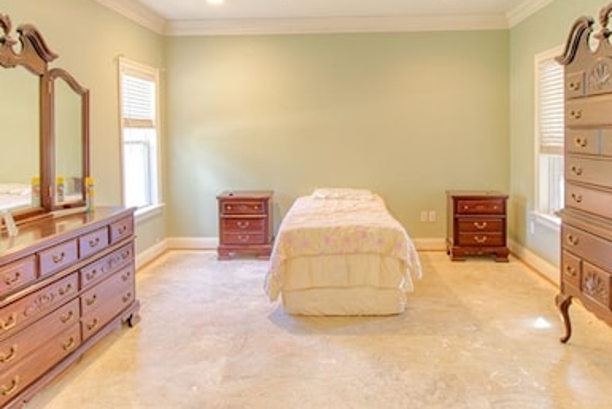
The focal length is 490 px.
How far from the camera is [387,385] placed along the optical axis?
8.90 ft

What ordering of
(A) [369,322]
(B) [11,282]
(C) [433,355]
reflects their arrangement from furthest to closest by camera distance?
(A) [369,322]
(C) [433,355]
(B) [11,282]

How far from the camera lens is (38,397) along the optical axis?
262 centimetres

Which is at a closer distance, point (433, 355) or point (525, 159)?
point (433, 355)

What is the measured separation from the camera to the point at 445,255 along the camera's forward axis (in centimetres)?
547

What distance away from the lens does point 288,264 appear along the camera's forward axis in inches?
146

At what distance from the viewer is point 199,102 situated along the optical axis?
565 centimetres

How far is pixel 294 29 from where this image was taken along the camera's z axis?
5.45 meters

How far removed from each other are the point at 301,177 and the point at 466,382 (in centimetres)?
336

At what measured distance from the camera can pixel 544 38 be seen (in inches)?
175

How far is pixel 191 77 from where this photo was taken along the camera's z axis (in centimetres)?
561

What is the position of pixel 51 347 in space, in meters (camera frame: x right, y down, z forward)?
(-1.32, 0.73, 2.59)

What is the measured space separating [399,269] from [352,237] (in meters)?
0.42

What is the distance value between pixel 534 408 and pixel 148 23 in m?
4.79

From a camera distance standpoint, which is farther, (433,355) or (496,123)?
(496,123)

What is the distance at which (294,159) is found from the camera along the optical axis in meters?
5.68

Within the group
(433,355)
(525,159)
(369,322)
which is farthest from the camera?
(525,159)

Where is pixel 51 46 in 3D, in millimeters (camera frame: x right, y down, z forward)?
(-1835, -1139, 3439)

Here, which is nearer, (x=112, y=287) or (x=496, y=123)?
(x=112, y=287)

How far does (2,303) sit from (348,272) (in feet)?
7.27

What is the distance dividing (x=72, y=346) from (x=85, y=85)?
7.07 feet

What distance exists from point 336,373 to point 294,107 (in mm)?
3456

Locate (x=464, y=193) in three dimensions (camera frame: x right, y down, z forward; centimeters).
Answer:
(171, -13, 527)
